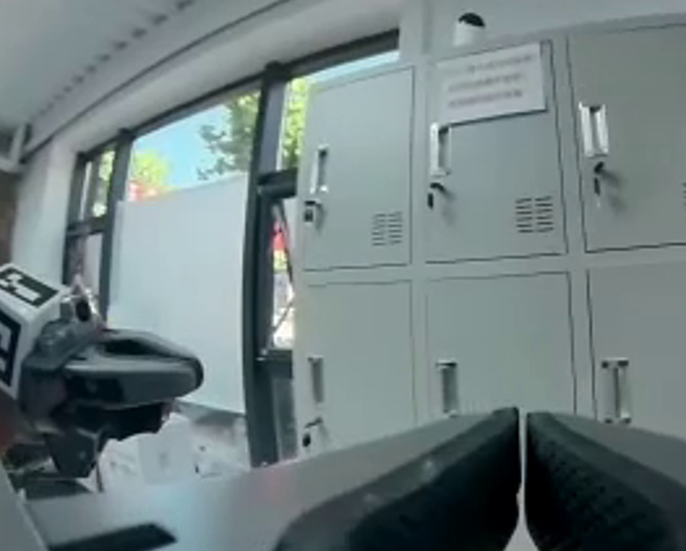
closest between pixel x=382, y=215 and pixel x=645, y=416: Pixel x=645, y=416.
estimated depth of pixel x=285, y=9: 1.683 m.
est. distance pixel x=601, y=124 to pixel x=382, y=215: 0.458 m.
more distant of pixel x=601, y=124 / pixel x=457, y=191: Pixel x=457, y=191.
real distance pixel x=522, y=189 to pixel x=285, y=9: 1.628 m.
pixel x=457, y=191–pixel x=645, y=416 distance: 0.515 m.
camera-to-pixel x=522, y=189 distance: 0.620 m.
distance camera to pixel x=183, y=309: 2.449 m.
